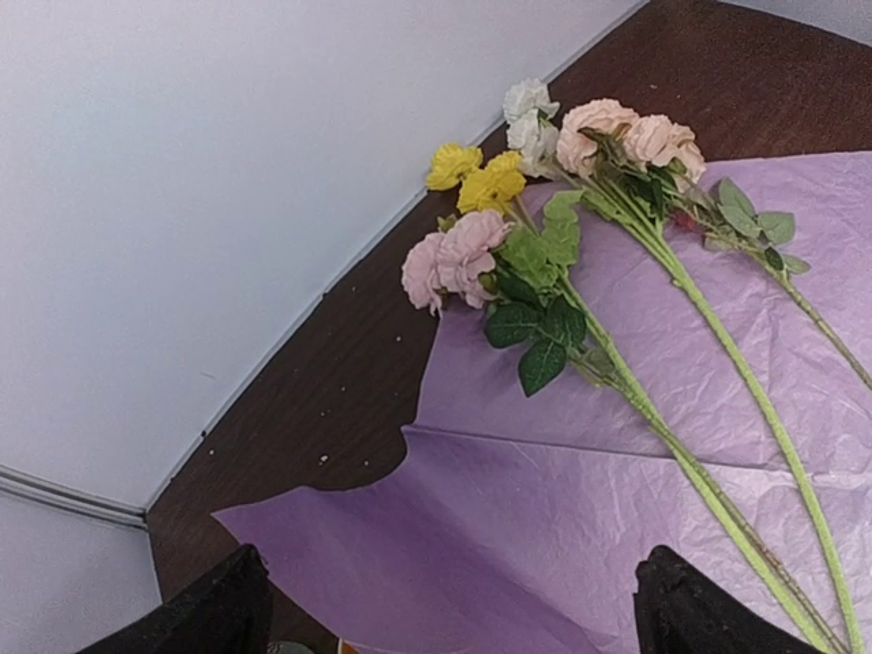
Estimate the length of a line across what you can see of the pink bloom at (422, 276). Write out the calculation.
Physical span ≈ 6.0 cm
Endpoints: (421, 306), (424, 238)
Span in pixels = sqrt((424 - 421)^2 + (306 - 238)^2) = 68 px
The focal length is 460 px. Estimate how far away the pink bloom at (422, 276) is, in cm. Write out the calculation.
Depth = focal length * physical span / span in pixels = 460 * 6.0 / 68 = 40.6 cm
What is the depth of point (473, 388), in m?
0.374
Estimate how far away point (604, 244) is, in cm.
36.8
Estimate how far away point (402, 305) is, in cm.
46.1
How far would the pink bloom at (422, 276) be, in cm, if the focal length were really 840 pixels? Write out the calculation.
Depth = focal length * physical span / span in pixels = 840 * 6.0 / 68 = 74.1 cm
